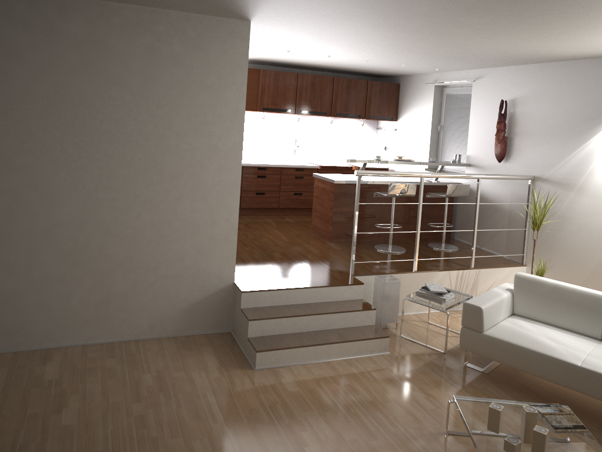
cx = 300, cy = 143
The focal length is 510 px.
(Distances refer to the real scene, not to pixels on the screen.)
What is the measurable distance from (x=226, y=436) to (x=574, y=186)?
14.1 feet

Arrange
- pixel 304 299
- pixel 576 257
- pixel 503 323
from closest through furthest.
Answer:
1. pixel 503 323
2. pixel 304 299
3. pixel 576 257

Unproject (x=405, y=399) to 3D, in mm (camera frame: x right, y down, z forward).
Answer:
(760, 1850, 3727)

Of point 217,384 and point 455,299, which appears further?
point 455,299

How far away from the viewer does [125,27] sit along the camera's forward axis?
4.18 meters

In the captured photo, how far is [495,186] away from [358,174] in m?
2.39

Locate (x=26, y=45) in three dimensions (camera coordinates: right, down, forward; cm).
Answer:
(-209, -75, 393)

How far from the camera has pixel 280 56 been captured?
23.1ft

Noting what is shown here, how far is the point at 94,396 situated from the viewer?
11.5 ft

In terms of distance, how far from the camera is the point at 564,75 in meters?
5.65

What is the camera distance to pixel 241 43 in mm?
4553

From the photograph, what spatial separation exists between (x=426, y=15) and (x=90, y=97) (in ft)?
8.86

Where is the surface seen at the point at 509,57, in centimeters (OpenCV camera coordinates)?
(231, -95, 570)

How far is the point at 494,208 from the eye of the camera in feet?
21.4

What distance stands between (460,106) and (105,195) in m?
5.15

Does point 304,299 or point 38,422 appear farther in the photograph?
point 304,299

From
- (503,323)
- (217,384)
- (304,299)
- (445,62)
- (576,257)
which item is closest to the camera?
(217,384)

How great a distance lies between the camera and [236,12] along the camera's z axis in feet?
13.7

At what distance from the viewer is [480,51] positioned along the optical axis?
5384 millimetres

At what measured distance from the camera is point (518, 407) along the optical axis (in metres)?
3.25

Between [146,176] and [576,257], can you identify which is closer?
[146,176]

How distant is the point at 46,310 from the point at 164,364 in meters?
1.05

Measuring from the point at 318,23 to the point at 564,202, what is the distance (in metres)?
3.36
